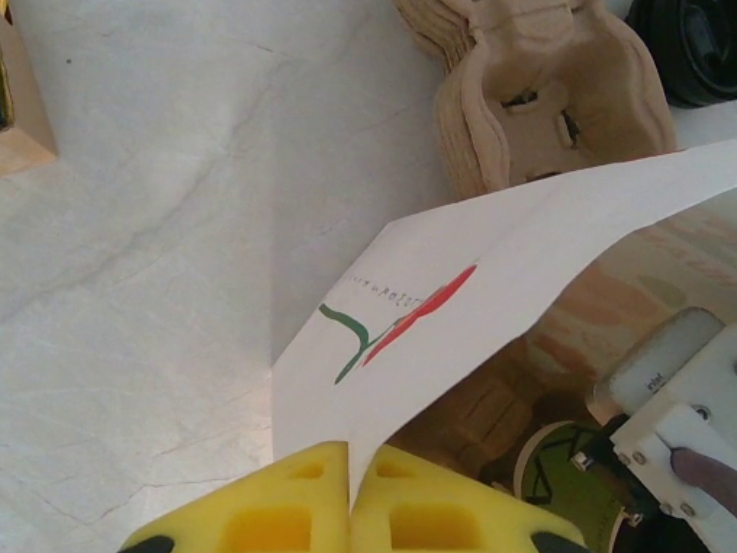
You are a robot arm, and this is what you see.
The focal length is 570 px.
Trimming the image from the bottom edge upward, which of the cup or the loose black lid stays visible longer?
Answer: the loose black lid
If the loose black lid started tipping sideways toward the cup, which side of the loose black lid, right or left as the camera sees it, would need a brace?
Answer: left
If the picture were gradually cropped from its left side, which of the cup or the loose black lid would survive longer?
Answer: the loose black lid
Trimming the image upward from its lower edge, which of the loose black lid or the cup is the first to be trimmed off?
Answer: the cup
